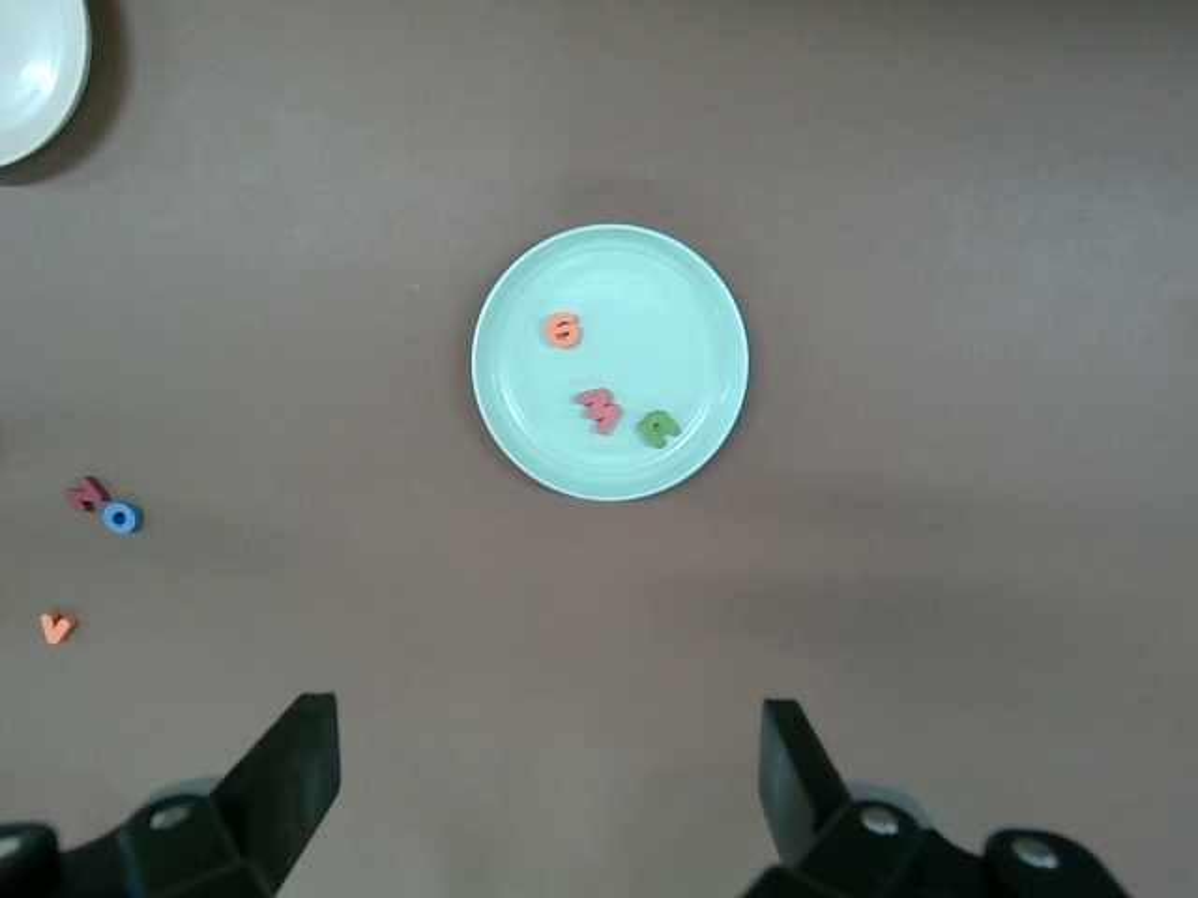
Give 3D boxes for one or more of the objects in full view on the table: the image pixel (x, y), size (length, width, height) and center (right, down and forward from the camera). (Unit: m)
turquoise plate: [635, 313], [0.194, 0.194, 0.020], [0.008, -0.061, 0.536] m

